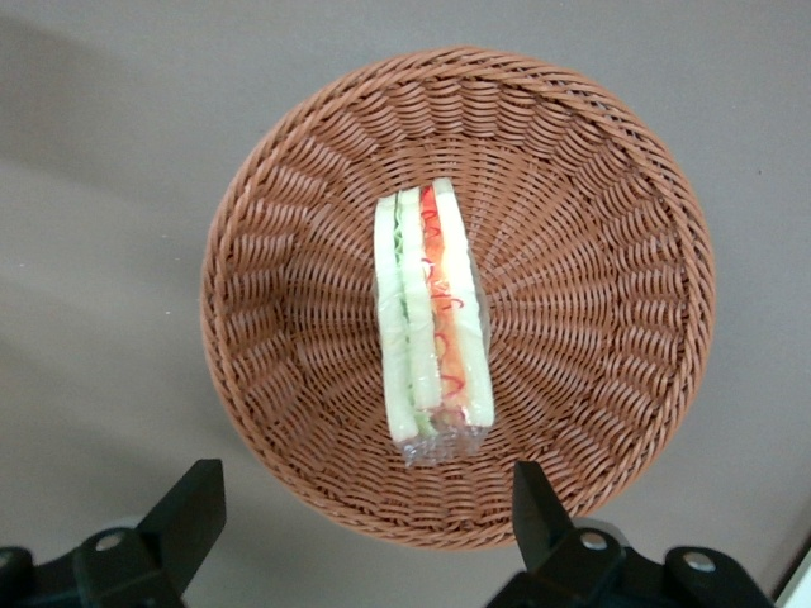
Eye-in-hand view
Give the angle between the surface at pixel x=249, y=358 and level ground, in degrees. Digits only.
62
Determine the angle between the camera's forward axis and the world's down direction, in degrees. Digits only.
11
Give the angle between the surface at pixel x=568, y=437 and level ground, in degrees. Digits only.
59
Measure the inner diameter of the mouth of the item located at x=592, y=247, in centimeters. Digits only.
27.3
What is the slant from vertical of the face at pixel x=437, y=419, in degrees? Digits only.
77
